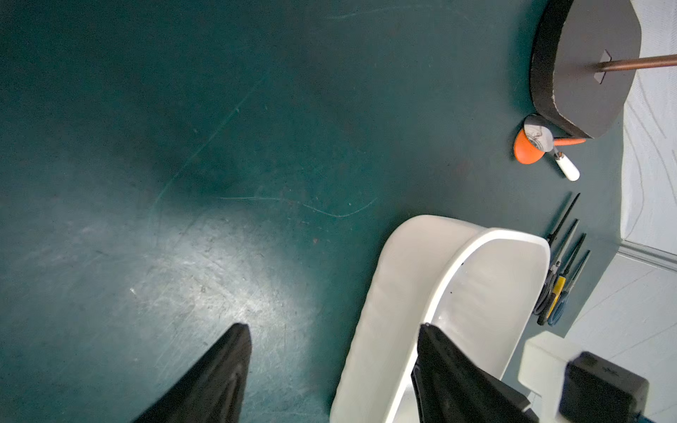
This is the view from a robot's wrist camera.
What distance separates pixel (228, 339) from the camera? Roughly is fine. Looking through the camera, pixel (228, 339) is about 81 mm away.
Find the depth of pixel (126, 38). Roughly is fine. Along the camera's viewing axis, pixel (126, 38) is 94 mm out.
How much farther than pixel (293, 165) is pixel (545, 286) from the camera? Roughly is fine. Compared with pixel (293, 165), pixel (545, 286) is farther from the lens by 250 mm.
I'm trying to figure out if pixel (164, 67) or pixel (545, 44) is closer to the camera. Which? For pixel (164, 67) versus pixel (545, 44), closer to the camera is pixel (164, 67).
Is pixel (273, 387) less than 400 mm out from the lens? yes
